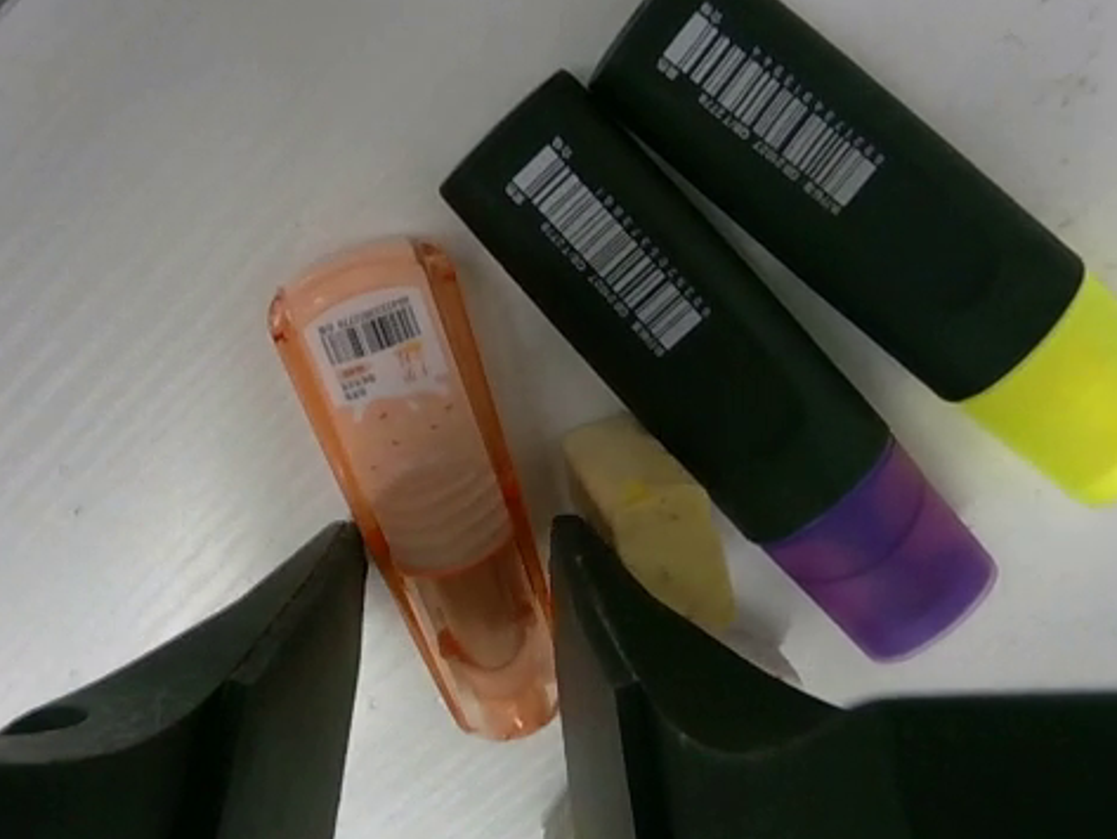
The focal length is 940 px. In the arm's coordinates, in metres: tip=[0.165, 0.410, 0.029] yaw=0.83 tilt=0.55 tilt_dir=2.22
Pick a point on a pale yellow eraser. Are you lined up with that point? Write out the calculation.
Pale yellow eraser: pixel (648, 521)
Where the gripper would land: (456, 540)
Error right in the picture ~ 0.023 m
Error up in the picture ~ 0.015 m
Picture right, in the arm's axes = (cos(yaw), sin(yaw)) = (cos(0.83), sin(0.83)) = (0.675, 0.738)
Picture up, in the arm's axes = (-sin(yaw), cos(yaw)) = (-0.738, 0.675)
Move = error right * picture right + error up * picture up = 0.023 * (0.675, 0.738) + 0.015 * (-0.738, 0.675) = (0.004, 0.027) m
Target = tip + move = (0.165, 0.410) + (0.004, 0.027) = (0.169, 0.437) m
Length of the move = sqrt(0.004**2 + 0.027**2) = 0.027 m
Lined up (within 0.02 m)? 0.027 >= 0.02, so no
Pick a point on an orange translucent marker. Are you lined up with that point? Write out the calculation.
Orange translucent marker: pixel (414, 438)
Where the gripper would land: (456, 540)
Error right in the picture ~ -0.006 m
Error up in the picture ~ 0.022 m
Picture right, in the arm's axes = (cos(yaw), sin(yaw)) = (cos(0.83), sin(0.83)) = (0.675, 0.738)
Picture up, in the arm's axes = (-sin(yaw), cos(yaw)) = (-0.738, 0.675)
Move = error right * picture right + error up * picture up = -0.006 * (0.675, 0.738) + 0.022 * (-0.738, 0.675) = (-0.020, 0.010) m
Target = tip + move = (0.165, 0.410) + (-0.020, 0.010) = (0.145, 0.420) m
Length of the move = sqrt((-0.020)**2 + 0.010**2) = 0.022 m
Lined up (within 0.02 m)? 0.022 >= 0.02, so no
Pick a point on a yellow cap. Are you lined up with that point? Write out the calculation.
Yellow cap: pixel (1092, 391)
Where the gripper would land: (456, 540)
Error right in the picture ~ 0.093 m
Error up in the picture ~ 0.026 m
Picture right, in the arm's axes = (cos(yaw), sin(yaw)) = (cos(0.83), sin(0.83)) = (0.675, 0.738)
Picture up, in the arm's axes = (-sin(yaw), cos(yaw)) = (-0.738, 0.675)
Move = error right * picture right + error up * picture up = 0.093 * (0.675, 0.738) + 0.026 * (-0.738, 0.675) = (0.044, 0.086) m
Target = tip + move = (0.165, 0.410) + (0.044, 0.086) = (0.209, 0.496) m
Length of the move = sqrt(0.044**2 + 0.086**2) = 0.097 m
Lined up (within 0.02 m)? 0.097 >= 0.02, so no
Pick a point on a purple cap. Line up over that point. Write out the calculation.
Purple cap: pixel (884, 554)
Where the gripper would land: (456, 540)
Error right in the picture ~ 0.065 m
Error up in the picture ~ 0.000 m
Picture right, in the arm's axes = (cos(yaw), sin(yaw)) = (cos(0.83), sin(0.83)) = (0.675, 0.738)
Picture up, in the arm's axes = (-sin(yaw), cos(yaw)) = (-0.738, 0.675)
Move = error right * picture right + error up * picture up = 0.065 * (0.675, 0.738) + 0.000 * (-0.738, 0.675) = (0.044, 0.048) m
Target = tip + move = (0.165, 0.410) + (0.044, 0.048) = (0.209, 0.458) m
Length of the move = sqrt(0.044**2 + 0.048**2) = 0.065 m
Already lined up (within 0.02 m)? 0.065 >= 0.02, so no
